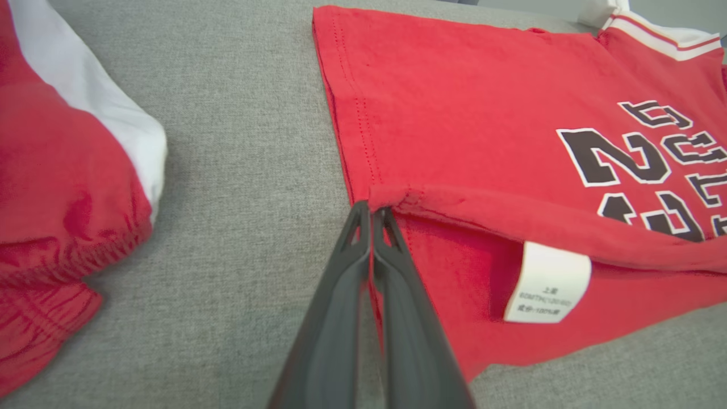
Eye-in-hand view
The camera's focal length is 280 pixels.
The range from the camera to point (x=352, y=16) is 18.5 cm.
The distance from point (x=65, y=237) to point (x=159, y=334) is 4.9 cm.
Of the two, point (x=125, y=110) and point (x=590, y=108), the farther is point (x=590, y=108).
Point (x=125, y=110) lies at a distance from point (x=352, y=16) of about 14.5 cm.
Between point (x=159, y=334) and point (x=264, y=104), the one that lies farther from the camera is point (x=264, y=104).
